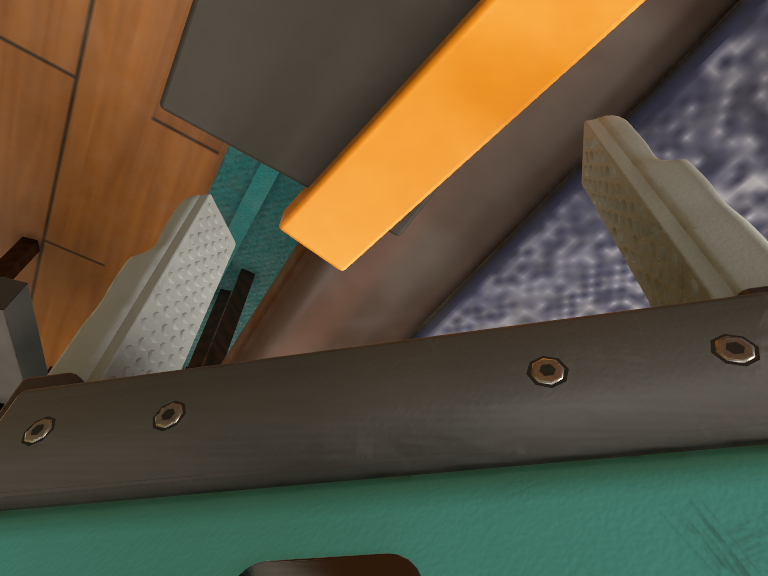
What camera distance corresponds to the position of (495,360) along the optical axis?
2.45 inches

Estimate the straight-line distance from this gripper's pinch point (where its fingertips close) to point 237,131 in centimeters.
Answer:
5.3

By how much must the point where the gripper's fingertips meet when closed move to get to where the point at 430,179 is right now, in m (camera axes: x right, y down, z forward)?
(0.012, -0.005, 0.009)

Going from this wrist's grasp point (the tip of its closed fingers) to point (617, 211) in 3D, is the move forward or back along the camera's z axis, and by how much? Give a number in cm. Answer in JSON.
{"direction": "back", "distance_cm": 3.2}

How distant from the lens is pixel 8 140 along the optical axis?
39.67 inches

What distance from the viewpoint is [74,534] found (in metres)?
0.06

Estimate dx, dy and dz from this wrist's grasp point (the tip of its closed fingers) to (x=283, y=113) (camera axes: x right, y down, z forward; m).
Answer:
(-0.034, -0.023, 0.002)

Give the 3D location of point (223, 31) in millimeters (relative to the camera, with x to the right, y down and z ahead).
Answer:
(-45, -72, 137)

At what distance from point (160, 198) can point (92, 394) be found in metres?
1.13

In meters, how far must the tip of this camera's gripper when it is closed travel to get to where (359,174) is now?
0.01

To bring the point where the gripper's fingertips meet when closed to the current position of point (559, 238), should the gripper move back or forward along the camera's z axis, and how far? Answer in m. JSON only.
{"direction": "forward", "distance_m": 0.075}

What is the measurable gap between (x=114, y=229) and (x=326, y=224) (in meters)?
1.16

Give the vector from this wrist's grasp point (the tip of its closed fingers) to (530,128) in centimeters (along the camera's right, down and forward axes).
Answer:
(5.8, -3.6, 5.4)

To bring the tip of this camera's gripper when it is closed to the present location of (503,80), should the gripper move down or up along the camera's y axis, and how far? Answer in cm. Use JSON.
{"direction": "up", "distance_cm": 2.8}

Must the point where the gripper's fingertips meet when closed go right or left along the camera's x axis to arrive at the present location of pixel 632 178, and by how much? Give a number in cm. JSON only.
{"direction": "right", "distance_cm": 5.2}

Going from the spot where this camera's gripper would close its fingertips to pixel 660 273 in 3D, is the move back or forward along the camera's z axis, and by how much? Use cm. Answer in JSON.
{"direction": "back", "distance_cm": 5.3}

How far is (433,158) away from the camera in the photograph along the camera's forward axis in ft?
0.50

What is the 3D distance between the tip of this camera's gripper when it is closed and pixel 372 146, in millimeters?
15

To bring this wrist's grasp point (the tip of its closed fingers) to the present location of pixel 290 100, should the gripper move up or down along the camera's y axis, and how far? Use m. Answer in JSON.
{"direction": "up", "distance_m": 0.026}

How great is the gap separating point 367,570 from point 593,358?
0.04 meters
